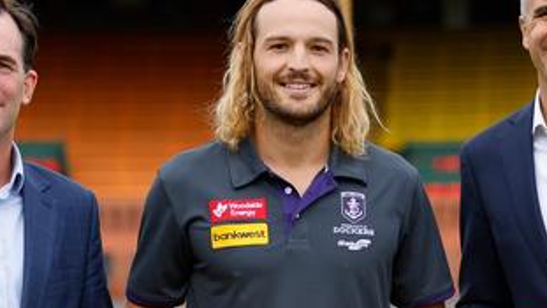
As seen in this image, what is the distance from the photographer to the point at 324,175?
5.28 m

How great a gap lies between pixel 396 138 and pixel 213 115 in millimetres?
27517

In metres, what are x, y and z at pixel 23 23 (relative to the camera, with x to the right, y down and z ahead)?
(-0.76, -0.39, 5.21)

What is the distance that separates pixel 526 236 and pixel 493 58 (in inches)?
1161

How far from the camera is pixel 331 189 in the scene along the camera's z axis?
5240 mm

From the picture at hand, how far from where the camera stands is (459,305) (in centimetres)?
561

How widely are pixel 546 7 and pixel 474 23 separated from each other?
30175 mm

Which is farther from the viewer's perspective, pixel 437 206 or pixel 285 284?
pixel 437 206

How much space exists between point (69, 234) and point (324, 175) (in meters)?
0.80

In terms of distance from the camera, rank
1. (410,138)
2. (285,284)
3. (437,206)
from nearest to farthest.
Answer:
1. (285,284)
2. (437,206)
3. (410,138)

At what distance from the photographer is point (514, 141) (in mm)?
5411

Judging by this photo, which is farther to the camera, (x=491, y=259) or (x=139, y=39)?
(x=139, y=39)

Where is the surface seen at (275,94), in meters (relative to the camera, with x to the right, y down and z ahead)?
(0.01, -0.18, 5.15)

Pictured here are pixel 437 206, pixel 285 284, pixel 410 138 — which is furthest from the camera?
pixel 410 138

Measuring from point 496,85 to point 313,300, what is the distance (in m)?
29.2

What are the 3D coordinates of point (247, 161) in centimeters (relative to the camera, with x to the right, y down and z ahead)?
(-8, 2, 531)

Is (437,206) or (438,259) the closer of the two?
(438,259)

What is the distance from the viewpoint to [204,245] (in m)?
5.23

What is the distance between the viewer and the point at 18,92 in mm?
5125

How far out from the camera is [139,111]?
34.2 metres

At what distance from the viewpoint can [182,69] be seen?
114 ft

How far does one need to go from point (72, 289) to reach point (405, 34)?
99.4 feet

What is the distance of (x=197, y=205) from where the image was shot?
5.25m
